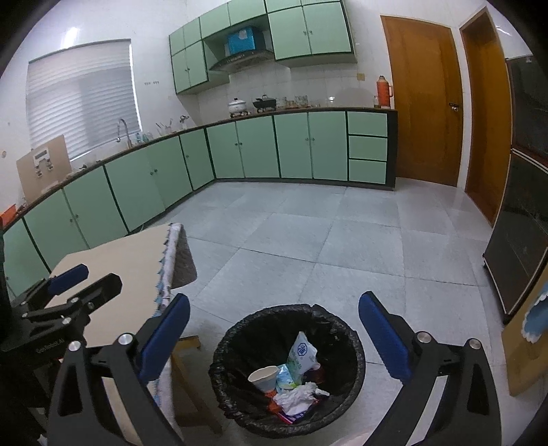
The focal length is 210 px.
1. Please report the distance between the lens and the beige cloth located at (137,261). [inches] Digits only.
16.6
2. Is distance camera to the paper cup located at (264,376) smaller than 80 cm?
yep
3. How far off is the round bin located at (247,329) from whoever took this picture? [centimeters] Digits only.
49.8
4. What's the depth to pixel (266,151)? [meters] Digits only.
2.149
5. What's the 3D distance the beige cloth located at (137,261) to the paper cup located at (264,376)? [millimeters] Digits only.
438
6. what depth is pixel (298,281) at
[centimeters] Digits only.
101.4
